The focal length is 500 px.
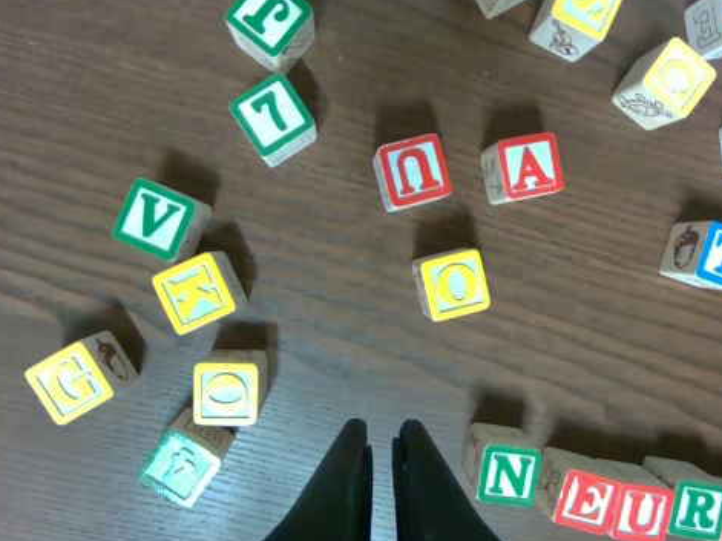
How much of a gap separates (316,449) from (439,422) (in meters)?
0.068

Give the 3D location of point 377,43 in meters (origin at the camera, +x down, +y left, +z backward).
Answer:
(-0.119, -0.009, -0.261)

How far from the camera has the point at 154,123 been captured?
0.257m

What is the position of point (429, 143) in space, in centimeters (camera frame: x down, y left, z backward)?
(-6.0, -3.3, -23.5)

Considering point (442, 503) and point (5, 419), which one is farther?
point (5, 419)

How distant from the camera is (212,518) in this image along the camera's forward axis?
0.269 meters

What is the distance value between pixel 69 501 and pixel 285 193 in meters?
0.198

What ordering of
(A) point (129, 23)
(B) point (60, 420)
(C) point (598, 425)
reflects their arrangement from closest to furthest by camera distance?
1. (B) point (60, 420)
2. (A) point (129, 23)
3. (C) point (598, 425)

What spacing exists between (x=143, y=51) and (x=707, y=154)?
310 mm

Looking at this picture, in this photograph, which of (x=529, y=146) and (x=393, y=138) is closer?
(x=529, y=146)

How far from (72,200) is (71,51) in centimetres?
7.4

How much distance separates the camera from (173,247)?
231mm

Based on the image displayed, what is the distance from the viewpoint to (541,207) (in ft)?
0.884

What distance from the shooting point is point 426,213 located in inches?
10.49

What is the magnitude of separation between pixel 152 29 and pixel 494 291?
224 millimetres

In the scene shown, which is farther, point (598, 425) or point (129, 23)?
point (598, 425)

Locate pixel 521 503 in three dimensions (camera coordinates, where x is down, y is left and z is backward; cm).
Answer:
(11.7, -8.1, -24.6)

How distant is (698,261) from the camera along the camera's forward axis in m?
0.245

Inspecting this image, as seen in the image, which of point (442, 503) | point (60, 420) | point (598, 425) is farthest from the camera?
point (598, 425)

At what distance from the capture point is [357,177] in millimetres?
264

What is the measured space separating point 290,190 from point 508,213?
118 mm

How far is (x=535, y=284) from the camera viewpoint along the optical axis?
271 mm

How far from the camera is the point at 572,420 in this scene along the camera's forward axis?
0.276 m
